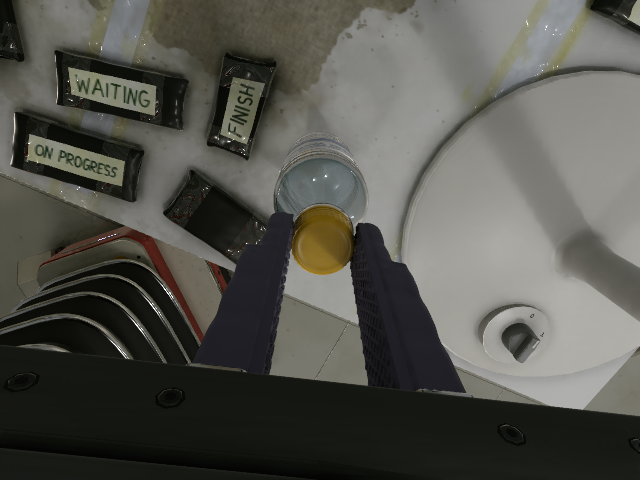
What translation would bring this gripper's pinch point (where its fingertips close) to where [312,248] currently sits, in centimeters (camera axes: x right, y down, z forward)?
(-0.5, 0.4, -1.1)

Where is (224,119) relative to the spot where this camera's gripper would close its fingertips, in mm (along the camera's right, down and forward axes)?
(-86, -108, 160)

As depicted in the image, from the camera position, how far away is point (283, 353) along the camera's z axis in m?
1.371

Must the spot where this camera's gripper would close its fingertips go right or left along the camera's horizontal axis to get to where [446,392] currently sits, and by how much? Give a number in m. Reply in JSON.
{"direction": "right", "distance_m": 0.027}

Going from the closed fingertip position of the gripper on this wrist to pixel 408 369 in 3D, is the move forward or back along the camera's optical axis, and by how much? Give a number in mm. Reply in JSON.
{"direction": "back", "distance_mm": 107}

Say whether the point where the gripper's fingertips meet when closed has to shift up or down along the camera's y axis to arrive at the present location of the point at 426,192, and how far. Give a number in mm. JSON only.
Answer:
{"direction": "up", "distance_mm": 45}

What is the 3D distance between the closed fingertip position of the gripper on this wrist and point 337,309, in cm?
26.0

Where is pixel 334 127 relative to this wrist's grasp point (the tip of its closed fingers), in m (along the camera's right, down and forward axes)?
(0.012, -0.105, 0.179)

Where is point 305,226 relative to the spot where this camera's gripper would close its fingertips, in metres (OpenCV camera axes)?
(-0.008, -0.006, -0.015)

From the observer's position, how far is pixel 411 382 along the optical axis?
0.321 ft

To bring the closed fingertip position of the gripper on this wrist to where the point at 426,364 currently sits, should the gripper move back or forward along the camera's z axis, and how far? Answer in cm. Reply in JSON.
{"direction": "back", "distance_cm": 10.5}

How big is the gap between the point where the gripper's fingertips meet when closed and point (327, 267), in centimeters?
1.5

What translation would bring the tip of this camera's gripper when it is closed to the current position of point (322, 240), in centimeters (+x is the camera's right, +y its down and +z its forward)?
(0.0, 0.0, -1.2)

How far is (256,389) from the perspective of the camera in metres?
0.073

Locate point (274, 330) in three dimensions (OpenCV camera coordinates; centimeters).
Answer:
(-1.3, 2.6, 12.0)

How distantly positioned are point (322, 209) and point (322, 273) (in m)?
0.031

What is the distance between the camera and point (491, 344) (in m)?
0.431

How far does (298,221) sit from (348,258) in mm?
30

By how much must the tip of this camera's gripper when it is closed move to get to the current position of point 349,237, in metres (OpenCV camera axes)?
(0.013, -0.001, -0.013)

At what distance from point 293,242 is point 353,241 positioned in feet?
0.094
